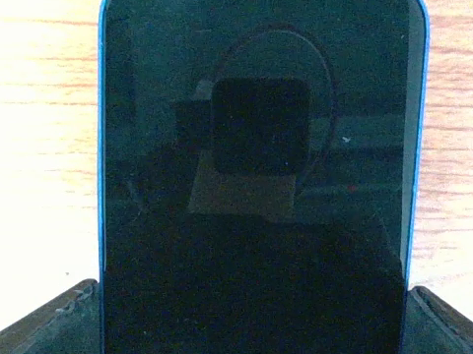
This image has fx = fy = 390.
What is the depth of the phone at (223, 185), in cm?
8.6
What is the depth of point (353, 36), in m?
0.081
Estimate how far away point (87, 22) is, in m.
0.106
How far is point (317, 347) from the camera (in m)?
0.088
